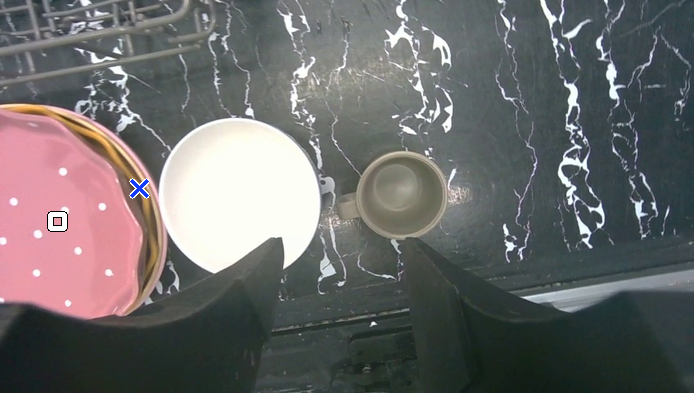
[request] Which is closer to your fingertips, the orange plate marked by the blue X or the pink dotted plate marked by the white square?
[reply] orange plate
